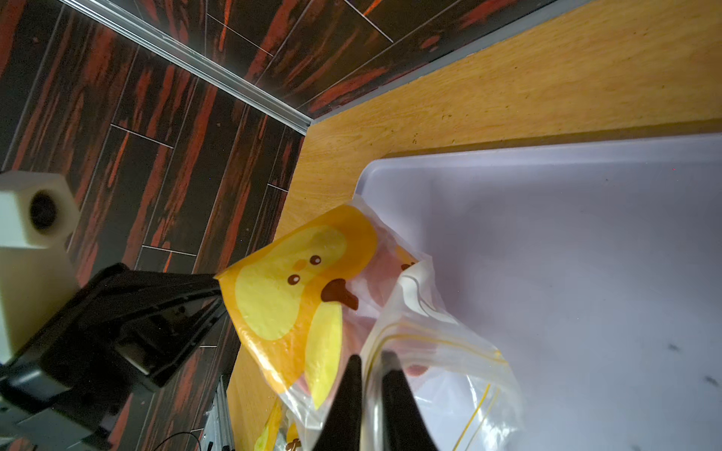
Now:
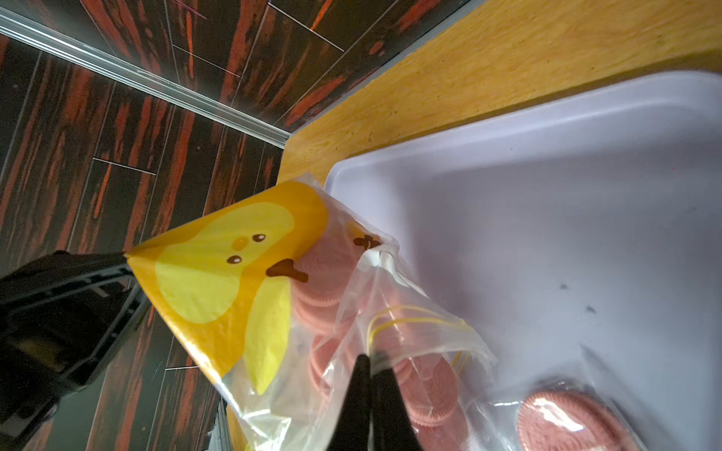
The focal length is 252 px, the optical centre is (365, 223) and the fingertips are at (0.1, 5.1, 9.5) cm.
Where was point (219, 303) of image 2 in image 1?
[283, 323]
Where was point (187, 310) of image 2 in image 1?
[259, 327]
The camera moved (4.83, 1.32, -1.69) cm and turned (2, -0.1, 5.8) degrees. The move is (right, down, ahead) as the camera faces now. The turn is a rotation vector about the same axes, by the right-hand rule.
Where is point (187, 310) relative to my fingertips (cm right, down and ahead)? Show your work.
Same point in image 1: (259, 327)
Lens distortion: small
Without the rotation = (259, 327) rotated by (-2, 0.1, -5.8) degrees = (269, 348)
Disparity in x = 269 − 187 = 82 px
Pixels from centre = 269 − 365 = -96 px
Depth = (focal length × move right − pixels from centre × move ahead) / disparity = (252 × 4.83 − (-96) × (-1.69)) / 82 = (1217.16 − 162.24) / 82 = 1054.92 / 82 = 12.9 cm
Right of the camera ≈ -9.1 cm
Down from the camera ≈ 4.1 cm
Offset = (right, down, depth) − fingertips = (-9.1, 4.1, 12.9) − (0.1, 5.1, 9.5) = (-9.2, -1.0, 3.4) cm
Between the fingers? no
